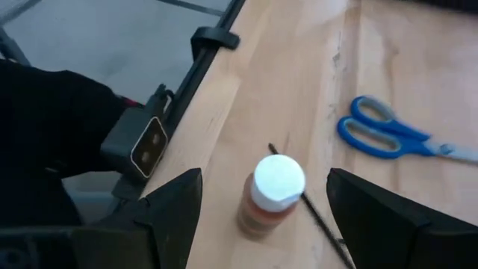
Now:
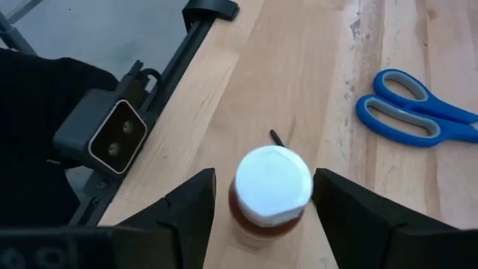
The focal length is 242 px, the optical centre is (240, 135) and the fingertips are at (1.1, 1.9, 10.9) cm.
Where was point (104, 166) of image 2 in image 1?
[138, 170]
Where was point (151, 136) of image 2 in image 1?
[169, 147]
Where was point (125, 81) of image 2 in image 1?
[153, 100]
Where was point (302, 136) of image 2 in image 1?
[294, 149]
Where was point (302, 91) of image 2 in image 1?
[294, 112]
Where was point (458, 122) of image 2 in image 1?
[414, 140]
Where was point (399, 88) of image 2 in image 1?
[371, 111]
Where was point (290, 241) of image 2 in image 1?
[286, 230]
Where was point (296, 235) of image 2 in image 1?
[290, 224]
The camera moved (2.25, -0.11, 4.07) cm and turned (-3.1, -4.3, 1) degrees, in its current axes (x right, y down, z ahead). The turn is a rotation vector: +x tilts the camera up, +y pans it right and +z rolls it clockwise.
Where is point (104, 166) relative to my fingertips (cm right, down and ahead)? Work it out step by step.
In image 1: (138, 170)
Lens distortion: small
Corrected for the turn = (138, 170) rotated by (3.1, 4.3, -1) degrees = (160, 157)
Parallax in x = 160 - 104 = 56 px
Pixels from centre = 160 - 240 = -80 px
Depth = (focal length * move right - pixels from centre * move ahead) / parallax = (242 * 2.25 - (-80) * 4.07) / 56 = (544.5 - (-325.6)) / 56 = 870.1 / 56 = 15.5 cm
Right of the camera = (x - centre x) * depth / focal length = (104 - 240) * 15.5 / 242 = -8.7 cm
Down from the camera = (y - centre y) * depth / focal length = (166 - 135) * 15.5 / 242 = 2.0 cm
Offset = (right, down, depth) - fingertips = (-8.7, 2.0, 15.5) - (1.1, 1.9, 10.9) = (-9.8, 0.1, 4.6) cm
Would closing now pinch that exact spot? no
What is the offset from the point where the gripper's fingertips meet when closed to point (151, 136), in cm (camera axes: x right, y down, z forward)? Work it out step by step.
In image 1: (169, 147)
Lens distortion: small
Corrected for the turn = (169, 147) rotated by (3.1, 4.3, -1) degrees = (189, 135)
Parallax in x = 189 - 151 = 38 px
Pixels from centre = 189 - 240 = -51 px
Depth = (focal length * move right - pixels from centre * move ahead) / parallax = (242 * 2.25 - (-51) * 4.07) / 38 = (544.5 - (-207.57)) / 38 = 752.07 / 38 = 19.8 cm
Right of the camera = (x - centre x) * depth / focal length = (151 - 240) * 19.8 / 242 = -7.3 cm
Down from the camera = (y - centre y) * depth / focal length = (136 - 135) * 19.8 / 242 = 0.1 cm
Offset = (right, down, depth) - fingertips = (-7.3, 0.1, 19.8) - (1.1, 1.9, 10.9) = (-8.4, -1.8, 8.9) cm
Would closing now pinch that exact spot? no
